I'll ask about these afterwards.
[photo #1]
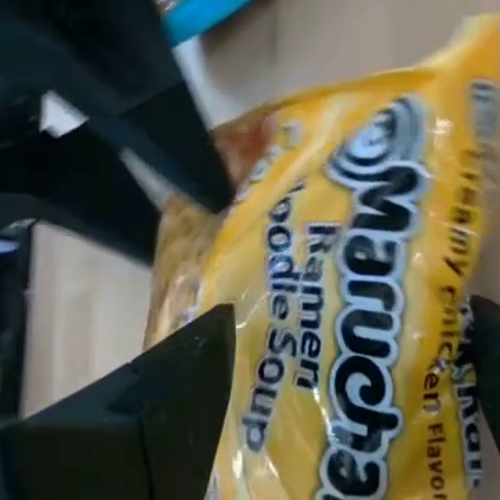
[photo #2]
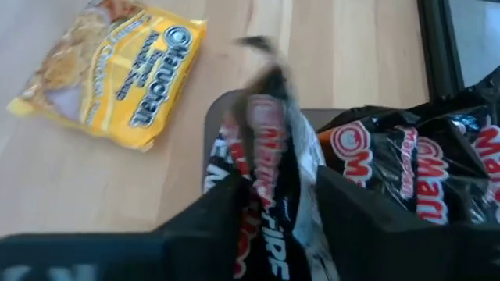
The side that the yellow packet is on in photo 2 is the left.
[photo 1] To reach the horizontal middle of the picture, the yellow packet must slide left.
